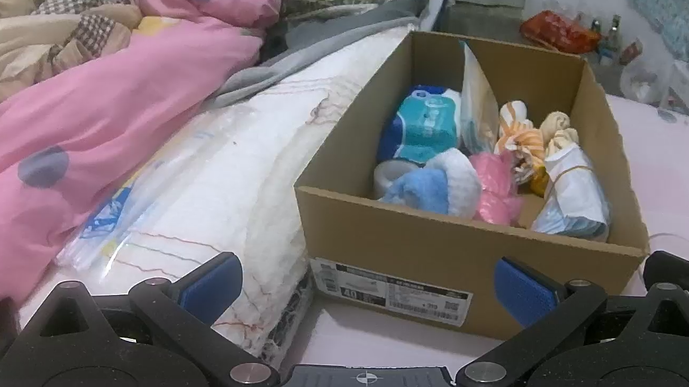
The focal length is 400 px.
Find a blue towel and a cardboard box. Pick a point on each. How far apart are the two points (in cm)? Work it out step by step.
Blue towel: pixel (421, 190), depth ≈ 27.2 cm
Cardboard box: pixel (371, 251), depth ≈ 23.7 cm
Offset in the image plane ≈ 4.9 cm
Depth offset = 27.2 − 23.7 = 3.5 cm
Distance = √(offset in the image plane² + depth offset²) = √(4.9² + 3.5²) = 6.0 cm
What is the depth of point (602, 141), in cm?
30.1
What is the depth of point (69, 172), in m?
0.252
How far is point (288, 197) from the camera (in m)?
0.282
